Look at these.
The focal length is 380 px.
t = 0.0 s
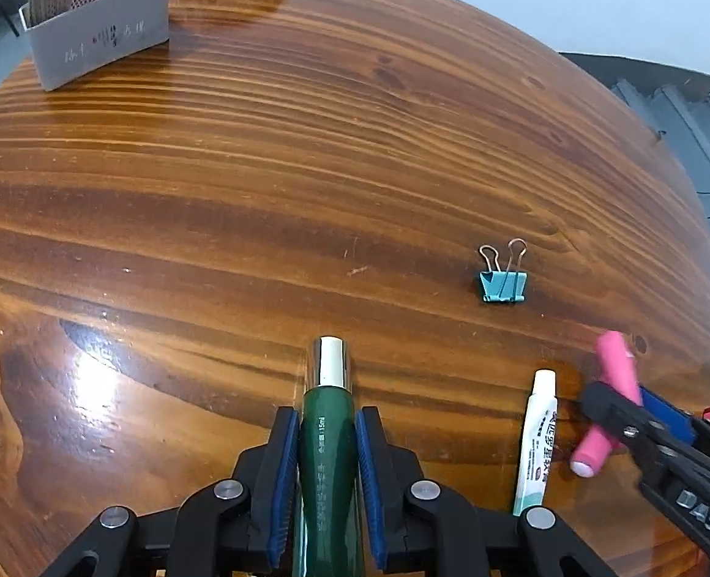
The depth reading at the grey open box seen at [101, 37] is 17 cm.
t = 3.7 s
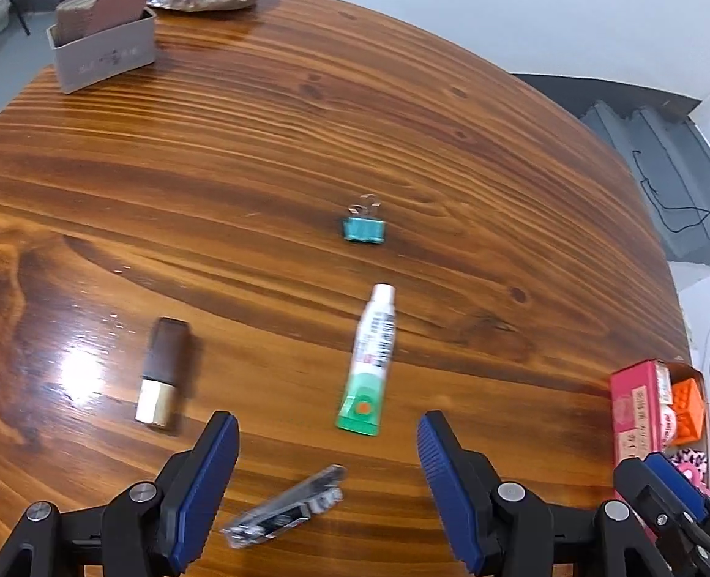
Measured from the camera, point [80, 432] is 16 cm away.
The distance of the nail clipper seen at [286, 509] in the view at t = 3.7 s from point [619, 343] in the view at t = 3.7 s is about 38 cm.
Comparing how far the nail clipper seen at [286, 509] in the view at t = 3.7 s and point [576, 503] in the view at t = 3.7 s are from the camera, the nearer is the nail clipper seen at [286, 509] in the view at t = 3.7 s.
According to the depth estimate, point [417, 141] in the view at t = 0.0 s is 23 cm from the camera.
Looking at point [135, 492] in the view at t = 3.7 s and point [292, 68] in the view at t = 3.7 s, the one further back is point [292, 68] in the view at t = 3.7 s.
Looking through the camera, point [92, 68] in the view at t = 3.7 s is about 26 cm away.
